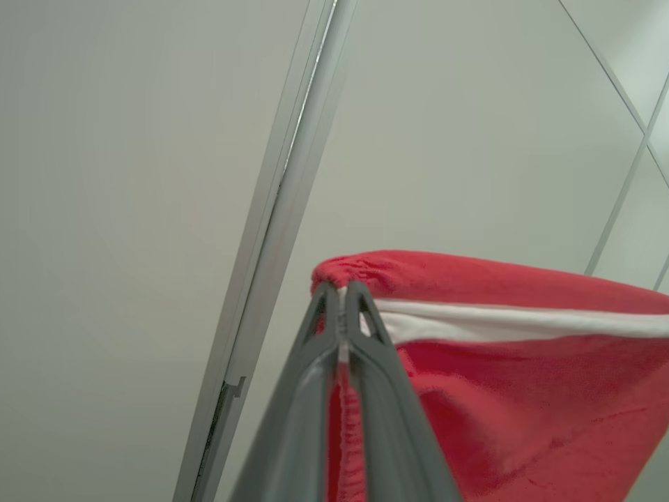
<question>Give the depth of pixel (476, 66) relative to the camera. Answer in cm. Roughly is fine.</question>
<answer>Approx. 54 centimeters</answer>
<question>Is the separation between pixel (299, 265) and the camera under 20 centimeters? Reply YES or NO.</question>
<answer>NO</answer>
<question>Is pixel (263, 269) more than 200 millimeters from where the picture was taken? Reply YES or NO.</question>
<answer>YES</answer>
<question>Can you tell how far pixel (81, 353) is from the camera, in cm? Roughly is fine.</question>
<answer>Approx. 37 centimeters</answer>
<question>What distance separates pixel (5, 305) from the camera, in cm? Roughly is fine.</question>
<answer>Approx. 32 centimeters</answer>
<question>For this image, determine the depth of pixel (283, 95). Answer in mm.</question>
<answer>Approx. 406 millimeters</answer>
